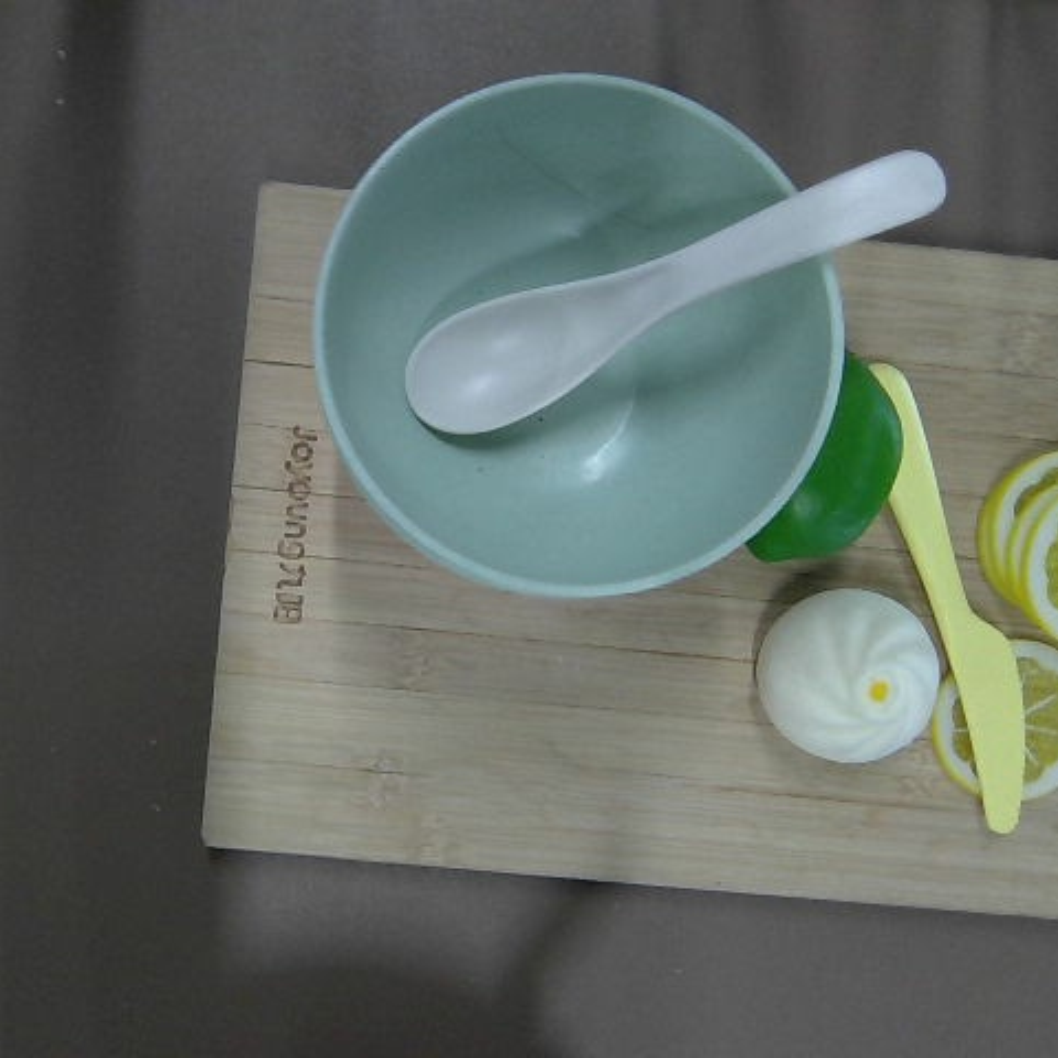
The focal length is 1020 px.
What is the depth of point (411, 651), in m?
0.364
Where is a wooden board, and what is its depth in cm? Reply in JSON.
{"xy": [415, 715], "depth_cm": 36.5}
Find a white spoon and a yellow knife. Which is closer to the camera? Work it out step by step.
White spoon: pixel (503, 358), depth ~ 29.9 cm
Yellow knife: pixel (979, 651), depth ~ 36.3 cm
Comparison: 29.9 < 36.3
Closer to the camera: white spoon
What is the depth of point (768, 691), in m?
0.353
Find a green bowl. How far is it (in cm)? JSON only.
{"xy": [558, 177], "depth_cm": 29.4}
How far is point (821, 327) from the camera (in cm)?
26.3
